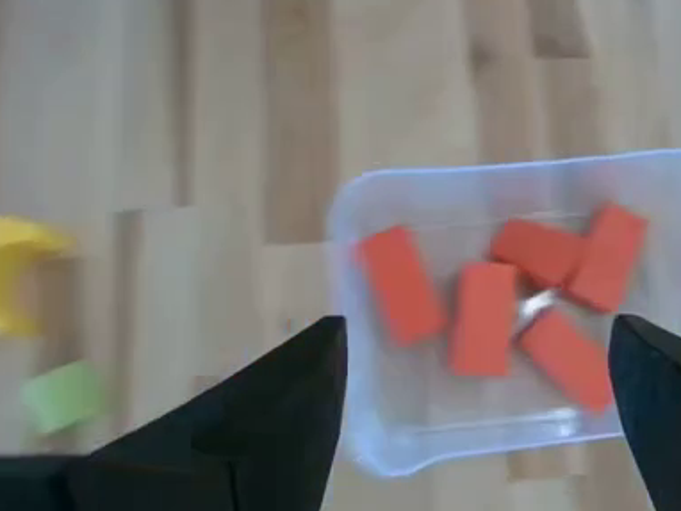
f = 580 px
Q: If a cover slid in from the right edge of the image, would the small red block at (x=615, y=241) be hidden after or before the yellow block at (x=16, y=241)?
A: Before.
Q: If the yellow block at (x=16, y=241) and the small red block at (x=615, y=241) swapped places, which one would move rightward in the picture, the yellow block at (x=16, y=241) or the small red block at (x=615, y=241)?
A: The yellow block.
